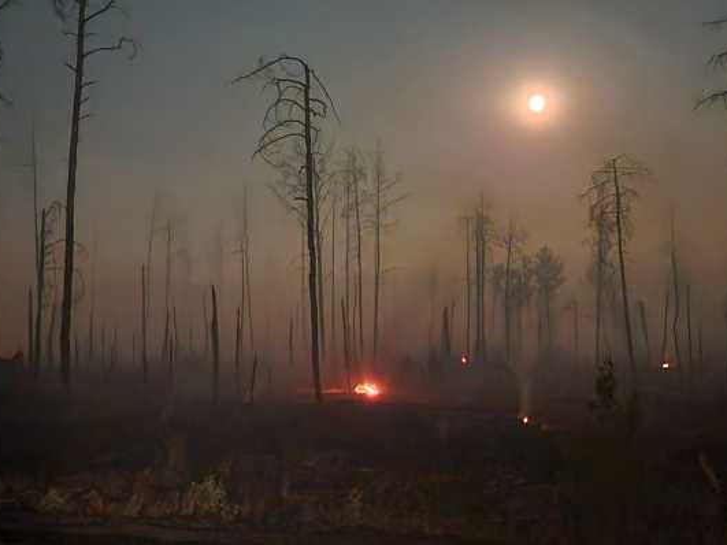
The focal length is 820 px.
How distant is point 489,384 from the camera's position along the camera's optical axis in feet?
186

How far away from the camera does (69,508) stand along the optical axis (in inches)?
657

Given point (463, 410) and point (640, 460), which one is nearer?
point (640, 460)

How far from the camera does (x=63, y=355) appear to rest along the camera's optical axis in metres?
28.0

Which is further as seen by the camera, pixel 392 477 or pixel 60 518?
pixel 392 477

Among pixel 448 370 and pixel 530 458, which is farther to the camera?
pixel 448 370

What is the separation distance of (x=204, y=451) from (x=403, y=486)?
21.9 ft

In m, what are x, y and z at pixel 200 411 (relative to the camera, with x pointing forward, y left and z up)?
(31.78, 6.34, -5.41)

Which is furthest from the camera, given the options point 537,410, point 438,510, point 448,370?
point 448,370

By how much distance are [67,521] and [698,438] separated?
716 inches

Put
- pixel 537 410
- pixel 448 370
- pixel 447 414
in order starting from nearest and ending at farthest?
pixel 447 414 → pixel 537 410 → pixel 448 370

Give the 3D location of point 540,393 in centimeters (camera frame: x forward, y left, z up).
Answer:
(5056, -1075, -739)

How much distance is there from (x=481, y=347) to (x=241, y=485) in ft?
164

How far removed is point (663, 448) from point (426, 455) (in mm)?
6006

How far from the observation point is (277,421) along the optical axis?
27.7 m

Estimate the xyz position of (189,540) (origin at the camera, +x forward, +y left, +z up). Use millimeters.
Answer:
(13914, 2965, -4565)

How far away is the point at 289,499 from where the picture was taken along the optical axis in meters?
17.7

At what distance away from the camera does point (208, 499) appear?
1661cm

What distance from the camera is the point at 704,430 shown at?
27.6m

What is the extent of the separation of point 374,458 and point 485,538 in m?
7.91

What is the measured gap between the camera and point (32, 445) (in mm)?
23499

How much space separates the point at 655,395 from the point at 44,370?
128 feet

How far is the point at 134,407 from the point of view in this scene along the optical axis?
34.7m
